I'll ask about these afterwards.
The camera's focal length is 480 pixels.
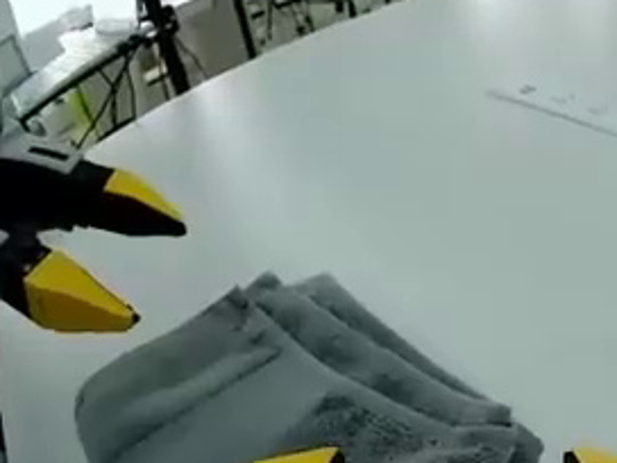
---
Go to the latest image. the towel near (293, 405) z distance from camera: 21.2 cm.
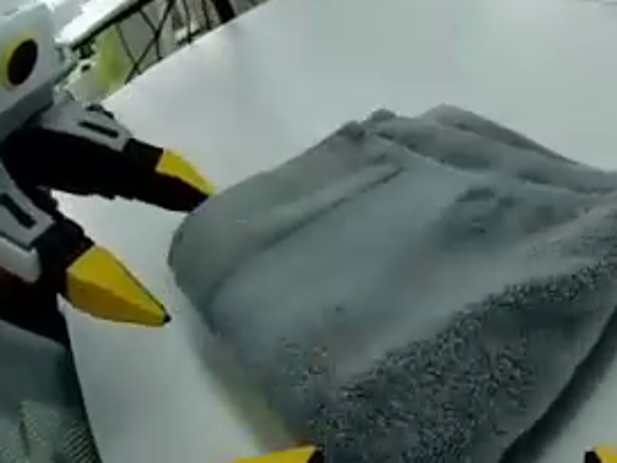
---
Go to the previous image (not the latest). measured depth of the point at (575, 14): 63.2 cm.
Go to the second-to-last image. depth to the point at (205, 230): 42.5 cm.
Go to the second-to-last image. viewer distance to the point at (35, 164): 22.6 cm.
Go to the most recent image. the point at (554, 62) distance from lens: 32.4 cm.
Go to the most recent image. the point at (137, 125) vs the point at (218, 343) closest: The point at (218, 343).
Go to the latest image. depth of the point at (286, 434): 19.9 cm.
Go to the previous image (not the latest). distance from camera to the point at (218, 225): 42.2 cm.
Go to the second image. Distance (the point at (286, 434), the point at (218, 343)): 7.1 cm.
